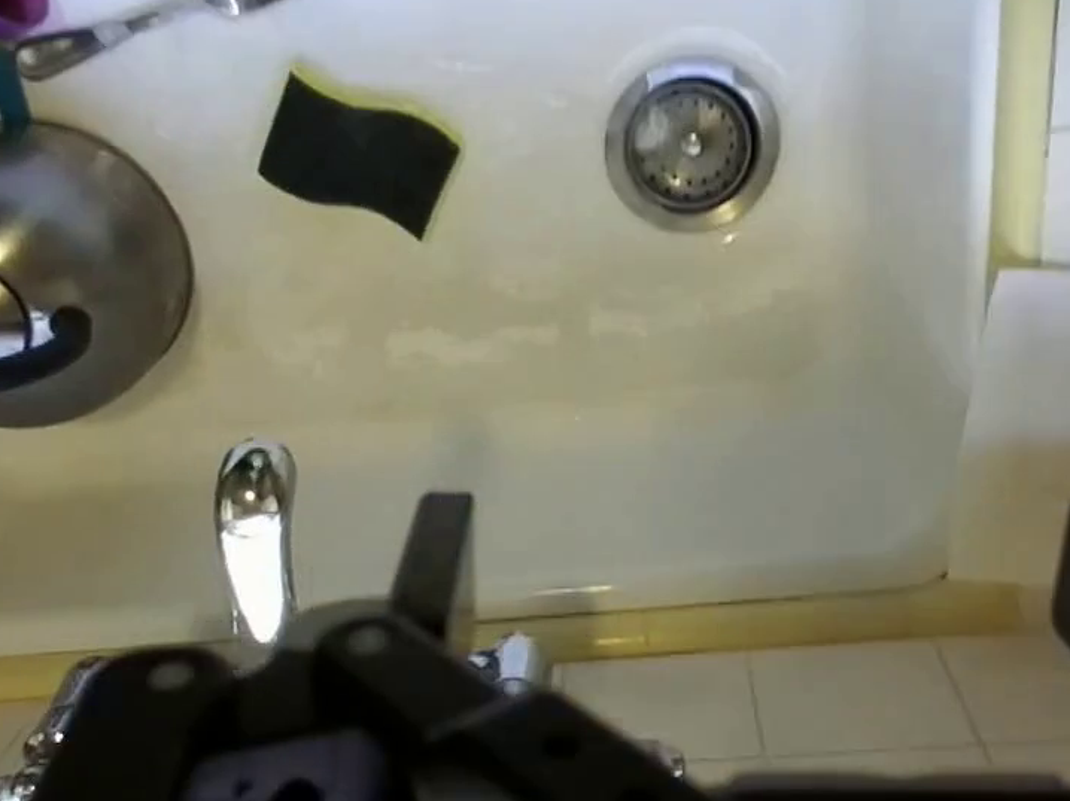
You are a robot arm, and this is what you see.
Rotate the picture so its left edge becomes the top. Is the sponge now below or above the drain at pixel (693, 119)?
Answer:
above
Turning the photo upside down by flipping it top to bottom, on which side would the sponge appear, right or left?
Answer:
left
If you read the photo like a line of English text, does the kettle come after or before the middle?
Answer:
before
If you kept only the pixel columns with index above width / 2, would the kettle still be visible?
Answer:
no
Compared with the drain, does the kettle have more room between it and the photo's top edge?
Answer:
yes
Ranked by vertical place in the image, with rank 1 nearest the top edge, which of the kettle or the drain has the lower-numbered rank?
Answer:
the drain
